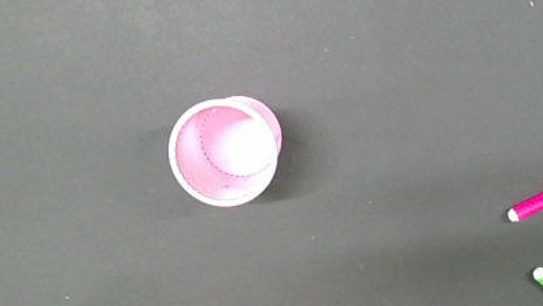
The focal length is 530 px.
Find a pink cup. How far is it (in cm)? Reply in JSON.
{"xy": [225, 143], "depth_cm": 53.3}
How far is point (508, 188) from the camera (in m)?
0.55
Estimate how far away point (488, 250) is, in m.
0.57
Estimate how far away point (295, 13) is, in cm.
50.2
